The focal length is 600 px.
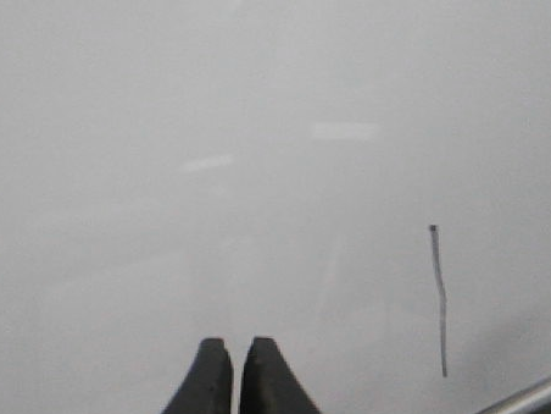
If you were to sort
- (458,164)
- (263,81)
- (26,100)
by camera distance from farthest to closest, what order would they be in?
(458,164)
(263,81)
(26,100)

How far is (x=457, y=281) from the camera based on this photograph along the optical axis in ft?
1.31

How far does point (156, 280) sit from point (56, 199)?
63mm

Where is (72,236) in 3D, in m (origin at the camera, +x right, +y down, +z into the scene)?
(-0.091, 0.013, 0.265)

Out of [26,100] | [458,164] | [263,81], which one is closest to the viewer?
[26,100]

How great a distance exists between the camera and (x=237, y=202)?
0.989 feet

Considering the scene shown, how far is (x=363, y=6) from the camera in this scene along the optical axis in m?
0.33

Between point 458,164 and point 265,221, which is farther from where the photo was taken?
point 458,164

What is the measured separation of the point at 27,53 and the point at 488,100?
276 millimetres

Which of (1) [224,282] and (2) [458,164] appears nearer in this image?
(1) [224,282]

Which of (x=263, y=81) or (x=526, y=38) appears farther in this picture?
(x=526, y=38)

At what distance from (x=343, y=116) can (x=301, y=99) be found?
29 mm

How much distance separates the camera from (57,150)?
25.3 cm

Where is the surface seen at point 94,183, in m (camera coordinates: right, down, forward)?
(-0.081, -0.010, 0.264)

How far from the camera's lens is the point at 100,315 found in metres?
0.28

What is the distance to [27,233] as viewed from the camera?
0.26 metres

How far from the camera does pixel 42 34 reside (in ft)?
0.80

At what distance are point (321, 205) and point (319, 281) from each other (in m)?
0.04

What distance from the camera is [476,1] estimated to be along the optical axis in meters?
0.37

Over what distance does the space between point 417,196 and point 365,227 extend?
0.04 m

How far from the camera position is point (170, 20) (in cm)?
27.0

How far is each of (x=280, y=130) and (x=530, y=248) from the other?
0.734ft

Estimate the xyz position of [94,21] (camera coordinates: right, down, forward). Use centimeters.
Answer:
(-7.7, -7.9, 25.3)
